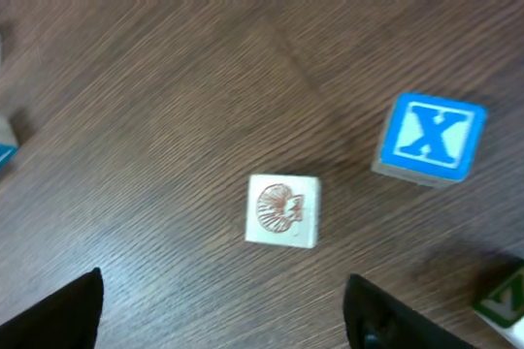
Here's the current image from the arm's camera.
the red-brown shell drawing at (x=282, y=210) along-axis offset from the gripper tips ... 4.4 centimeters
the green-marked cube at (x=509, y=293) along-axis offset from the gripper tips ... 1.8 centimeters
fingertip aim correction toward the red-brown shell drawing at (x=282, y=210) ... right 2.5 centimeters and up 0.1 centimeters
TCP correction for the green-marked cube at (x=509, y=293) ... right 10.9 centimeters and down 2.0 centimeters
